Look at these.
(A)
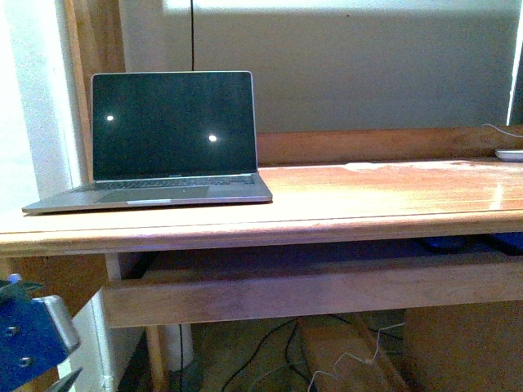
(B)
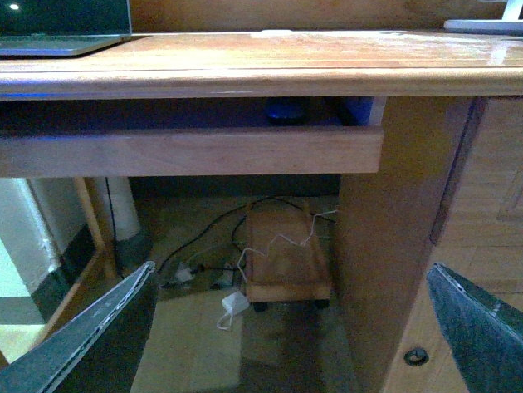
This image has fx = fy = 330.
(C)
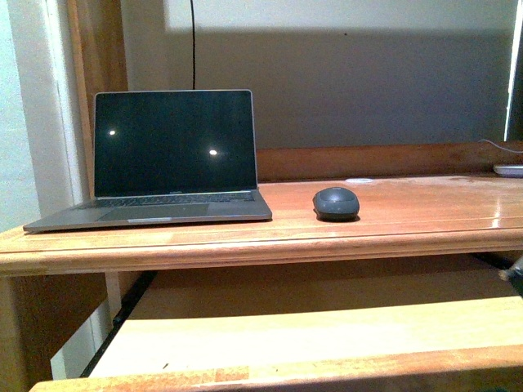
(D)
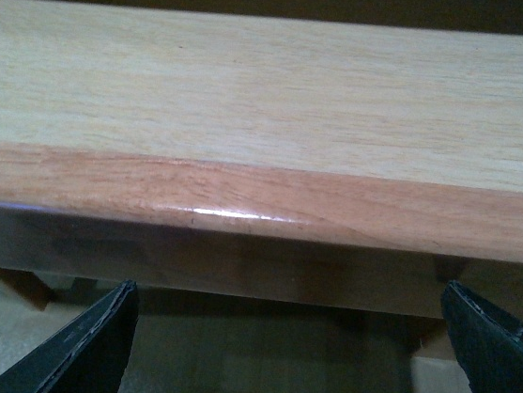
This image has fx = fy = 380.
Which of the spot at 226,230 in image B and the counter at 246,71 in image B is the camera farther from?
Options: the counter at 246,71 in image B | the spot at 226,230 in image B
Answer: the spot at 226,230 in image B
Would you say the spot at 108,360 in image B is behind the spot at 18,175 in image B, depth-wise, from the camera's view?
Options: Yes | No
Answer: No
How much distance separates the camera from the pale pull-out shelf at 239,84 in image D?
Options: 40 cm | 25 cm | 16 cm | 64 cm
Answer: 16 cm
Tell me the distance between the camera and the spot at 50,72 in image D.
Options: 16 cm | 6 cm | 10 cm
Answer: 16 cm
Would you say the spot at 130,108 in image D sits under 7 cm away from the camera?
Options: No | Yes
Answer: No
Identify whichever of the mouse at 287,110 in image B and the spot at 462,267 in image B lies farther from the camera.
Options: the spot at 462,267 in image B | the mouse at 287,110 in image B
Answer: the spot at 462,267 in image B
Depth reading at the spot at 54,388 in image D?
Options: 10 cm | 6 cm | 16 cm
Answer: 6 cm
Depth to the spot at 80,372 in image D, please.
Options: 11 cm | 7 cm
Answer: 7 cm
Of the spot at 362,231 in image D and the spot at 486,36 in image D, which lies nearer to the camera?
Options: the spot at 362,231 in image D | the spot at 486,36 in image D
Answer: the spot at 362,231 in image D
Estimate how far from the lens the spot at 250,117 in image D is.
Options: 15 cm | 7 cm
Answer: 15 cm
